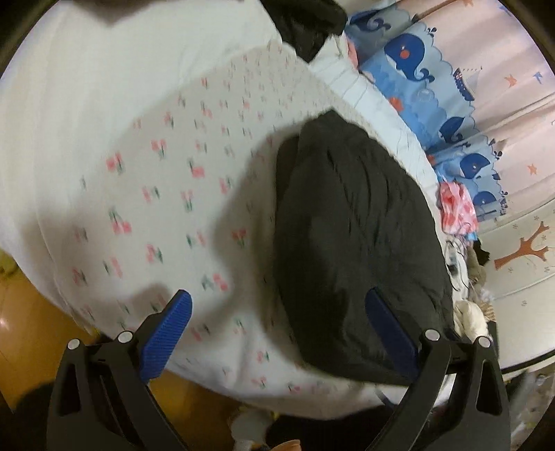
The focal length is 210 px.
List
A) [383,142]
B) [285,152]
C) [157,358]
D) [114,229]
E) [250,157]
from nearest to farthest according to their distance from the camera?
[157,358] < [114,229] < [250,157] < [285,152] < [383,142]

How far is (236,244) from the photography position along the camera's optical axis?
0.524 feet

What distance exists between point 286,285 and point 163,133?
0.155 metres

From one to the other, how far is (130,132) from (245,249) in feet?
0.420

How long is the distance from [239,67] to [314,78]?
0.333m

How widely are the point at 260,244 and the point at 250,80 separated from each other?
0.257 meters

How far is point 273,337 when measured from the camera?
0.154 metres

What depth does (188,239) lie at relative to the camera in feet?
0.449

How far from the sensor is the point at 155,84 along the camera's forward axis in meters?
0.124

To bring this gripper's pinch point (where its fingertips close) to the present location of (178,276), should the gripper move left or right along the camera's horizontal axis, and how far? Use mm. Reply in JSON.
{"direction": "left", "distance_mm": 64}

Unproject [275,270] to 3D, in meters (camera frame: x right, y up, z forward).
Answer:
(-0.002, -0.030, 0.165)

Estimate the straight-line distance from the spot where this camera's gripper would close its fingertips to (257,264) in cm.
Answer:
4.0

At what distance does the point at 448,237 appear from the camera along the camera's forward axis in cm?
84.6

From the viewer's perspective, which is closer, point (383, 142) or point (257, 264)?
point (257, 264)

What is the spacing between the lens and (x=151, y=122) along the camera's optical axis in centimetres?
13.1

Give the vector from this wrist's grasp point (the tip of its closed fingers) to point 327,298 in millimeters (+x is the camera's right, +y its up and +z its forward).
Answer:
(34, -11, 9)

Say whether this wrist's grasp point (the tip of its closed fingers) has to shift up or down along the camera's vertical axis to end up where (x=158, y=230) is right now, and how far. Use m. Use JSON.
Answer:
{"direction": "up", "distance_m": 0.036}

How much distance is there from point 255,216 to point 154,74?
158 mm

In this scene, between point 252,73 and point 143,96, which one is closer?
point 143,96

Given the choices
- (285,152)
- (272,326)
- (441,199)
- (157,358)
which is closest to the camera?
(157,358)

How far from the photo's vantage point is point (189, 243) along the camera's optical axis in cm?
13.6

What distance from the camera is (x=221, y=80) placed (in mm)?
213

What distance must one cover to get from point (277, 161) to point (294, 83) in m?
0.271

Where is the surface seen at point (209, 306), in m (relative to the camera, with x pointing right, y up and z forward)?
(-0.046, -0.050, 0.134)

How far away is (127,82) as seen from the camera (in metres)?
0.097

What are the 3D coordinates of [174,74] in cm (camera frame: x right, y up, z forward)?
(-9.7, 14.9, 14.2)

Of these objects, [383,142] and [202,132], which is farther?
[383,142]
